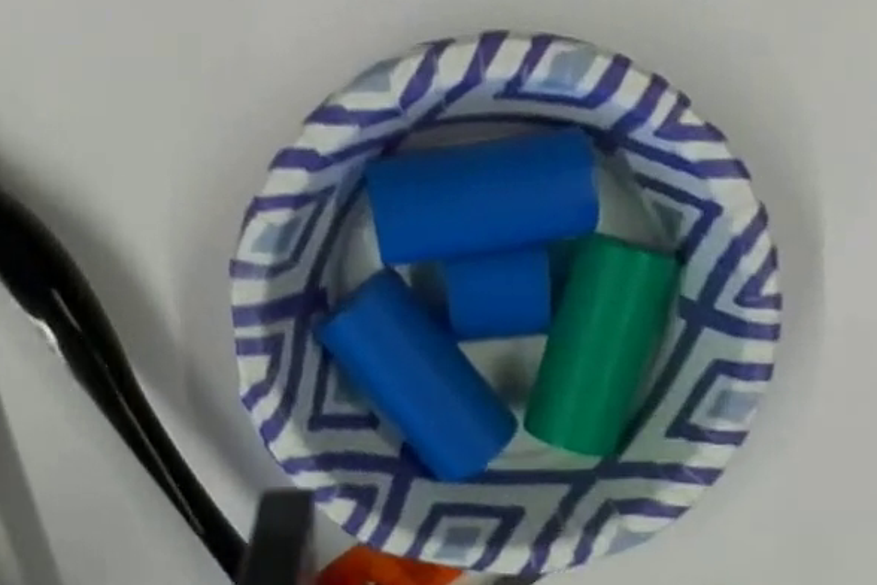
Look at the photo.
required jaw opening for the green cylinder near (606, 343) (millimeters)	31
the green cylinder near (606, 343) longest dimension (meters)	0.061
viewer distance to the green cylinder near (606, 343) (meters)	0.308
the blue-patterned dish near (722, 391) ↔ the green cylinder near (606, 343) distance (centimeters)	3.5
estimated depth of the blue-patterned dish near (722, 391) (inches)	12.1
